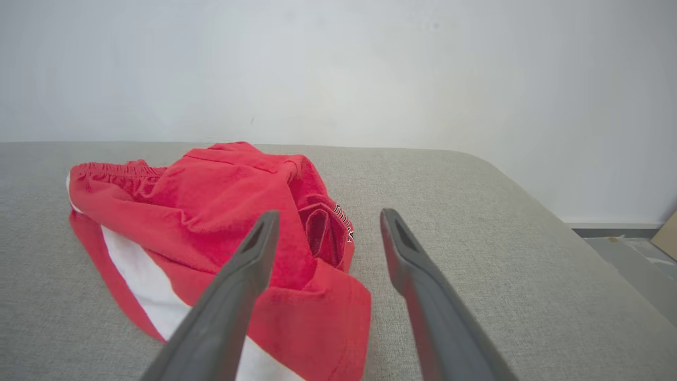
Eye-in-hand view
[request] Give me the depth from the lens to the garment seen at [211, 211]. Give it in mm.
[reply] From the viewpoint of this photo, the garment seen at [211, 211] is 194 mm away.
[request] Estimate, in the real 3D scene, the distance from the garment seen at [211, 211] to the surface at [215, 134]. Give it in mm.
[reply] The garment seen at [211, 211] and the surface at [215, 134] sit about 488 mm from each other.
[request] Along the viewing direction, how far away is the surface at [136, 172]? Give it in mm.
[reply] The distance between the lens and the surface at [136, 172] is 248 mm.
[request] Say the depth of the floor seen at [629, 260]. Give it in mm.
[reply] The floor seen at [629, 260] lies at roughly 695 mm from the camera.
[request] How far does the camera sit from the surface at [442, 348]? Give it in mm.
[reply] The surface at [442, 348] appears at a camera distance of 62 mm.
